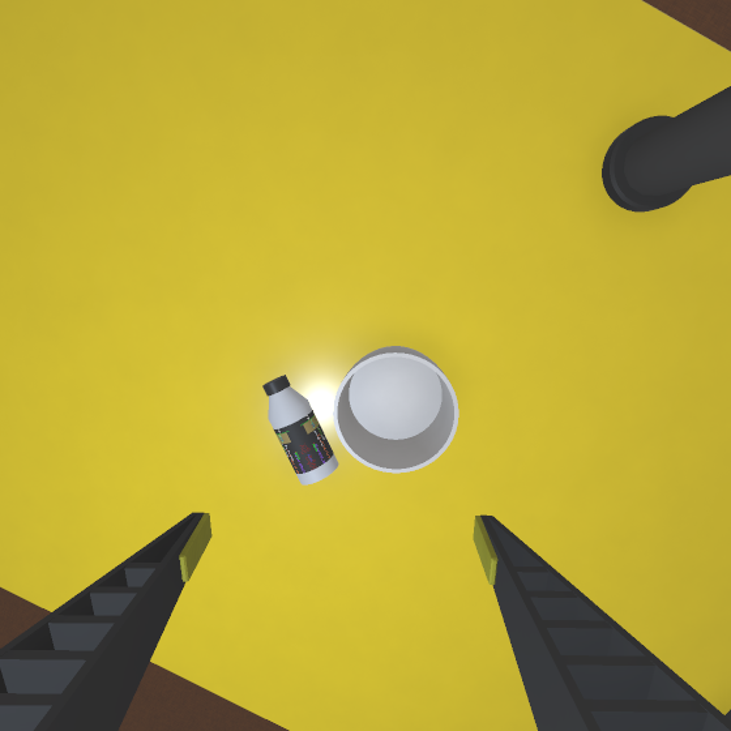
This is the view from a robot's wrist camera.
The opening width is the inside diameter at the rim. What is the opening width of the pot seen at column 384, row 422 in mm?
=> 120
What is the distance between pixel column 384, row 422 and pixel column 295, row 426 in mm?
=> 108
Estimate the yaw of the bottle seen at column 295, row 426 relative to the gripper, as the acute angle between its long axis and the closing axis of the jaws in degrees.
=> 65
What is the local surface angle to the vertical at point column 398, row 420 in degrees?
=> 90
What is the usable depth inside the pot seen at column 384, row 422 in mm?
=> 75
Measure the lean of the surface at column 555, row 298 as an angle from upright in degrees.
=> 90
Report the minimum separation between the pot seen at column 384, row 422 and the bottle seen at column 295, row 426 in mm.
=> 33
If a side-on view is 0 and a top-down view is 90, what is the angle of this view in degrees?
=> 78
